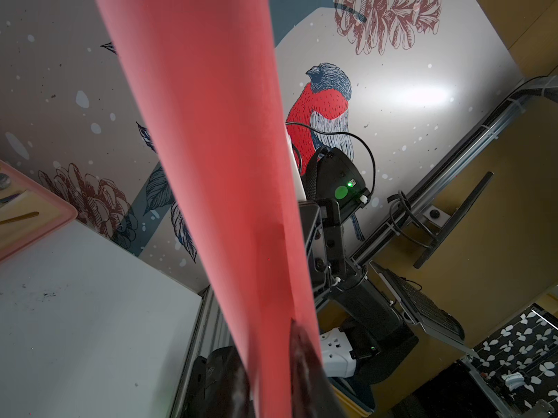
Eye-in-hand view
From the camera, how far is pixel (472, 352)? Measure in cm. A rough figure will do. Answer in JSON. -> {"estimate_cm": 72}
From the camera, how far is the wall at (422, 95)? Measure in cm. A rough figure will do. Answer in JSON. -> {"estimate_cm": 58}
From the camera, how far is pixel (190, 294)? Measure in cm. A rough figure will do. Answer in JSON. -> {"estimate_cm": 65}
